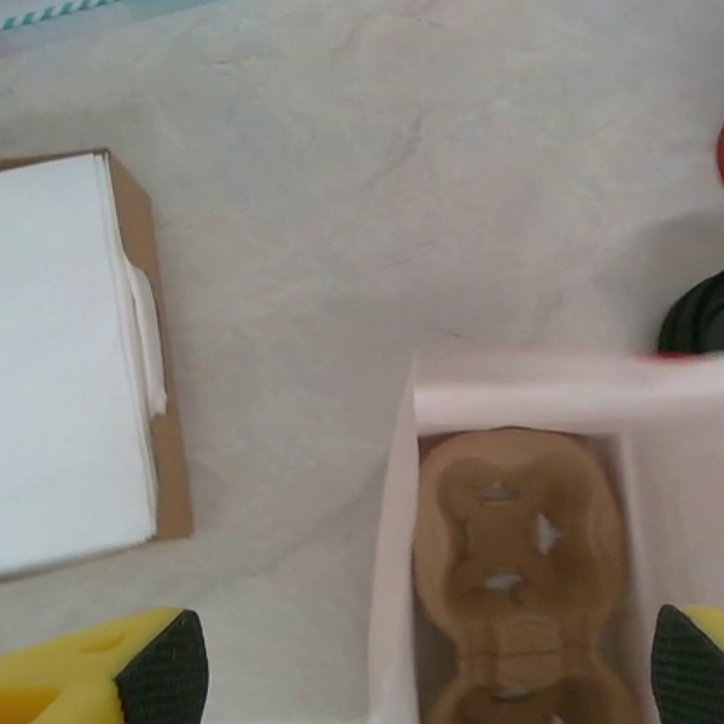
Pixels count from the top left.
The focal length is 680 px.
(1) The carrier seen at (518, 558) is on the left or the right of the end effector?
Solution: Looks like right.
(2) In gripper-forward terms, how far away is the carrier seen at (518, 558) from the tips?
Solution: I'd say 226 mm.
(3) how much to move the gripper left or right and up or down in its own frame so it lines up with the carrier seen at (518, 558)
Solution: It's 52 mm right and 177 mm down in the gripper's frame.
